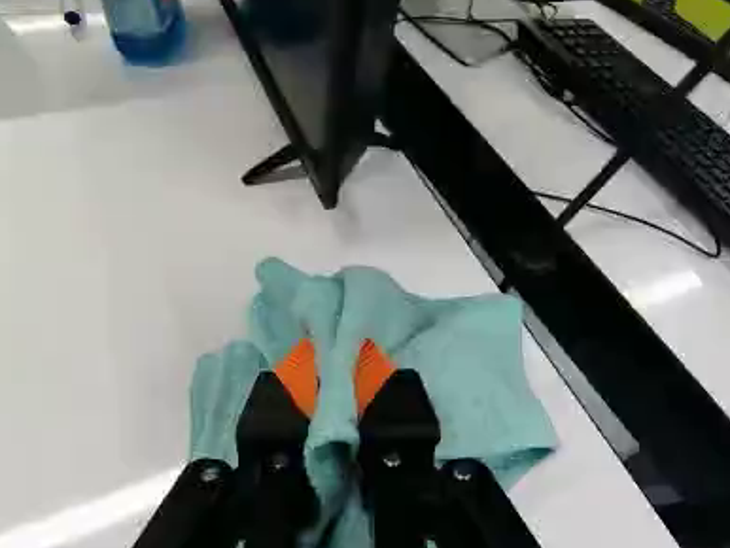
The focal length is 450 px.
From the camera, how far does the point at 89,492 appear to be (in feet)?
0.81

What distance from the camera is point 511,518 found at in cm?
11.2

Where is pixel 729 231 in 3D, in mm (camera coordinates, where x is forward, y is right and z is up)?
(408, 310, 36)

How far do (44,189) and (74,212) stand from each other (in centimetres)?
3.9

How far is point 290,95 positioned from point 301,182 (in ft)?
0.27

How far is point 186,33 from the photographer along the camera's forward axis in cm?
50.1

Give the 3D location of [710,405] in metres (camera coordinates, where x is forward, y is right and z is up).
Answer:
(0.341, 0.247, -0.095)

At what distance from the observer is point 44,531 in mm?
232

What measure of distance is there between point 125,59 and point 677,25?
2.187 feet

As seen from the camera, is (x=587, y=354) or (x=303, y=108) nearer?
(x=303, y=108)

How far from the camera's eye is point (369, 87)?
28.3 centimetres

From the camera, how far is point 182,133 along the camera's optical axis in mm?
415

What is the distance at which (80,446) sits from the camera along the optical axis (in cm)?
25.9

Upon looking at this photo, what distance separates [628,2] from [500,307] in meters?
0.63

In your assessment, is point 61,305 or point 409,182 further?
point 409,182

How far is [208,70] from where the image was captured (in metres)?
0.47

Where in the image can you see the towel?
(481, 382)

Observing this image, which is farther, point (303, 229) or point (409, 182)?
point (409, 182)
